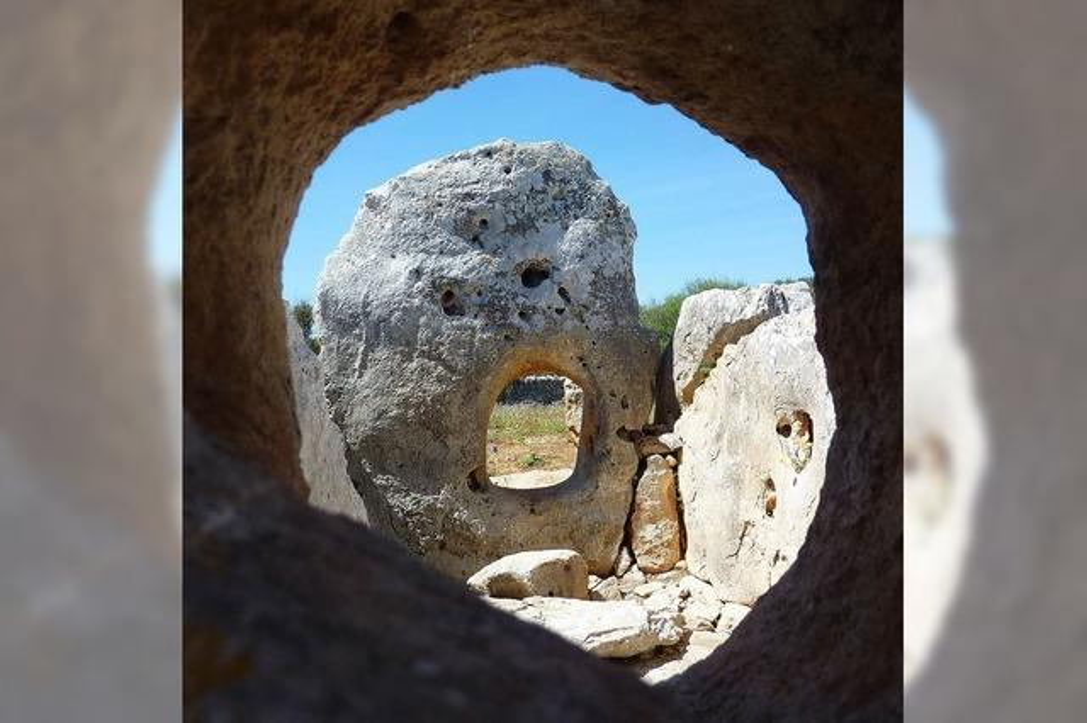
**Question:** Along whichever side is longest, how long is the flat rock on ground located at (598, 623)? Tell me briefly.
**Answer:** It's about 2.5ft long.

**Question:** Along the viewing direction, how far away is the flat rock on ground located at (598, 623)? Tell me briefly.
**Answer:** Close to 14.9ft.

